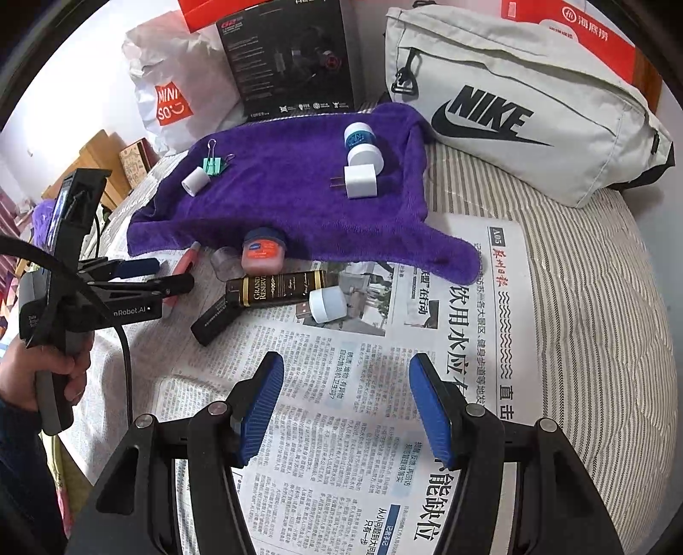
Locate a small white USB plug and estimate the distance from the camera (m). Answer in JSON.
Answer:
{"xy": [327, 302], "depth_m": 0.177}

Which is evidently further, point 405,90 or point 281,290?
point 405,90

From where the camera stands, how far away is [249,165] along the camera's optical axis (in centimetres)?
30.7

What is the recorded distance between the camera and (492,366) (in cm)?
15.3

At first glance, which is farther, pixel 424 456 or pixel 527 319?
pixel 527 319

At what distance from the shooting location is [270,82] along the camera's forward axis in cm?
32.9

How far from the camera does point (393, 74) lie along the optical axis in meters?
0.25

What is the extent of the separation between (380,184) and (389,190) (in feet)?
0.05

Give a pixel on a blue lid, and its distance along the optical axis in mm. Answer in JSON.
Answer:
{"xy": [265, 234], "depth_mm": 196}

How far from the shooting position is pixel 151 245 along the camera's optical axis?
0.828 feet

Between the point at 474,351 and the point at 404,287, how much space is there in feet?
0.23

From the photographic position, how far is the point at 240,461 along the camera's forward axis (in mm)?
61

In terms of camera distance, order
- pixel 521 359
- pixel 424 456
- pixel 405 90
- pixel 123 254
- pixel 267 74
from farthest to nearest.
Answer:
pixel 267 74 > pixel 123 254 > pixel 405 90 > pixel 521 359 > pixel 424 456

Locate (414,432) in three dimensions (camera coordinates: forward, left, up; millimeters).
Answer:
(138, -41, -85)

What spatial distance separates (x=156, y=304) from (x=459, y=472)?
234 mm

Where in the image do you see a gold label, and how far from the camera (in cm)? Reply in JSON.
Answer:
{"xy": [272, 288], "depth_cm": 19.0}

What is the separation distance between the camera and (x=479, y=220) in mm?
212

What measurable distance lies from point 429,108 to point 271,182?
21.0 cm

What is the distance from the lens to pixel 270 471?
0.442 ft

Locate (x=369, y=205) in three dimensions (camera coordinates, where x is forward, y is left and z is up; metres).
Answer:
(0.236, -0.021, 0.080)
